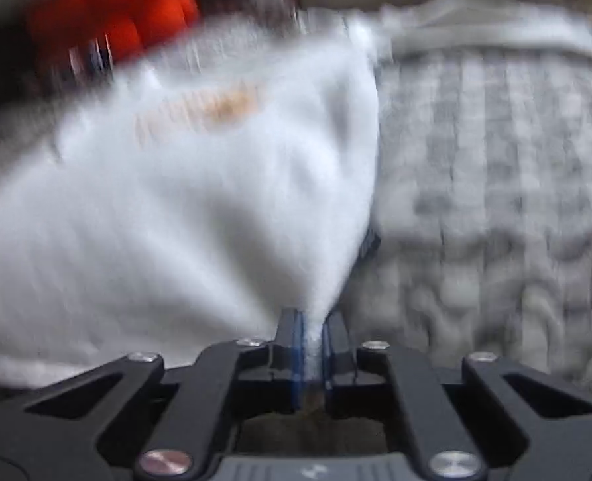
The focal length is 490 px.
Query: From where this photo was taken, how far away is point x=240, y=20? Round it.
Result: 39 inches
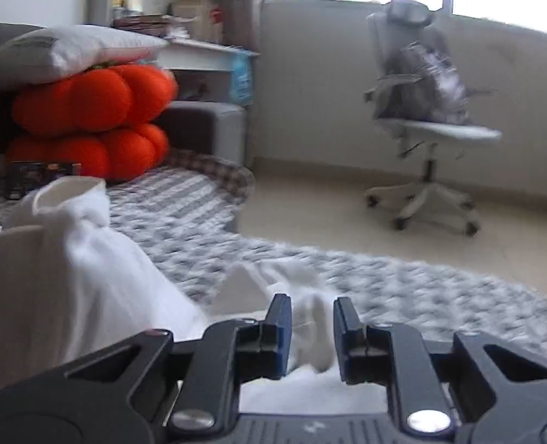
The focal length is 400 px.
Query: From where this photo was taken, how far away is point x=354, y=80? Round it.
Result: 88 inches
